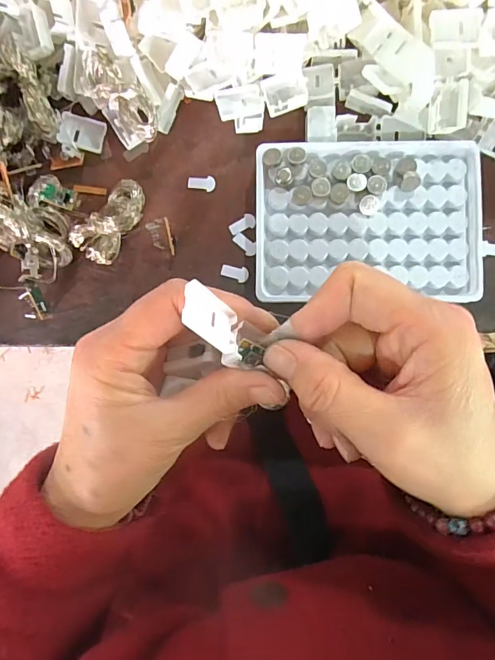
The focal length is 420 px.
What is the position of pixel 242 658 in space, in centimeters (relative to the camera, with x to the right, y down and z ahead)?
(-0.2, 14.3, 18.3)

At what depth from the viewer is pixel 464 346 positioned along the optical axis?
0.495 feet

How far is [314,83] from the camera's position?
26.9 centimetres

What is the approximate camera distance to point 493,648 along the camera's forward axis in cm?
19.3

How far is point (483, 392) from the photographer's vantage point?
15.8 centimetres

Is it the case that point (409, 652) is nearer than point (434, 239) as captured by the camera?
Yes

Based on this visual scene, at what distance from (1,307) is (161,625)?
20.7 centimetres

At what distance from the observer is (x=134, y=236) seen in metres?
0.27

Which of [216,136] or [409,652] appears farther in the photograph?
[216,136]

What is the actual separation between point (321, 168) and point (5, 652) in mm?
288

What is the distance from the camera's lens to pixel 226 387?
17.5 cm

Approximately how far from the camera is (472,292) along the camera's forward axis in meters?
0.25

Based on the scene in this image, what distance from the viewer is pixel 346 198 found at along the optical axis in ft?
0.82

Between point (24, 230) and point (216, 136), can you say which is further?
point (216, 136)

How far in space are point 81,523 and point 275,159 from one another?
0.713 feet

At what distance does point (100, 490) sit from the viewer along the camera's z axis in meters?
0.18

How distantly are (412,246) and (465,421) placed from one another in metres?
0.13

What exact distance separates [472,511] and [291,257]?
0.512 ft

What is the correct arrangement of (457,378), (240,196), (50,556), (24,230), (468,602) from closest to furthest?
1. (457,378)
2. (50,556)
3. (468,602)
4. (24,230)
5. (240,196)

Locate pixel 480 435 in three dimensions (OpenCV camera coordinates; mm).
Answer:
(87, 39, 158)

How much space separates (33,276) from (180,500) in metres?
0.21

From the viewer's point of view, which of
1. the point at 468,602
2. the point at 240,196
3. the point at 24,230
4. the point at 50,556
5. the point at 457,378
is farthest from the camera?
the point at 240,196

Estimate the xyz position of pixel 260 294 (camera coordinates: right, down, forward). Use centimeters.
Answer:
(0.8, -2.1, 24.8)
